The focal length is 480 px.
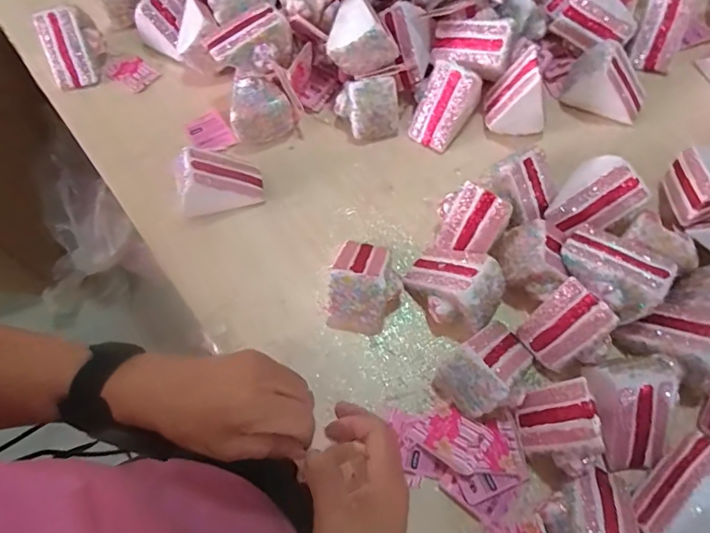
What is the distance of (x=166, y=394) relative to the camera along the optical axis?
318 millimetres

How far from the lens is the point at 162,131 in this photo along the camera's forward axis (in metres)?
0.606

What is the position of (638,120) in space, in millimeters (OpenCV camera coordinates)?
(345, -177, 580)

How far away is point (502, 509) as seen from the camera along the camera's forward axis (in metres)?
0.405

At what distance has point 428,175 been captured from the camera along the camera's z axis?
1.812 feet

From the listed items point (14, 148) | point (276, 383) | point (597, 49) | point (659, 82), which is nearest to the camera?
point (276, 383)

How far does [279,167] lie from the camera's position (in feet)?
1.869

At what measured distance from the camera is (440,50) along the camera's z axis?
22.27 inches

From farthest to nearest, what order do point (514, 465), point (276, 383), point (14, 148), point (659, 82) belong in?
point (14, 148) → point (659, 82) → point (514, 465) → point (276, 383)

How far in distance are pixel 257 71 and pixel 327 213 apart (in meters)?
0.179

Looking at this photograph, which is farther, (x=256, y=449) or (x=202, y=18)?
(x=202, y=18)

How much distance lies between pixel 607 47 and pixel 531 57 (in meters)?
0.103

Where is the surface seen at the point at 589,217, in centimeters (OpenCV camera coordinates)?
(23.6, -4.9, 48.1)

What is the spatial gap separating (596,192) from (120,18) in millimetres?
656

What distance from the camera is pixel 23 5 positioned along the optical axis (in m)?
0.717

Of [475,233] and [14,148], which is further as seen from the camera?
[14,148]

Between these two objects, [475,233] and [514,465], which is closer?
[514,465]

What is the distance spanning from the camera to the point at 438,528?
0.420 metres

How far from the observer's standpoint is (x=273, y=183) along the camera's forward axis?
559mm

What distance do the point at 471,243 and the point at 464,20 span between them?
0.279 metres

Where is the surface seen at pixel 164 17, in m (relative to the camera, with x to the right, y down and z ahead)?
(-0.247, -0.322, 0.619)

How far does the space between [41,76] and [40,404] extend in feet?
1.688

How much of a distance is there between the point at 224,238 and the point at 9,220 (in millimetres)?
885
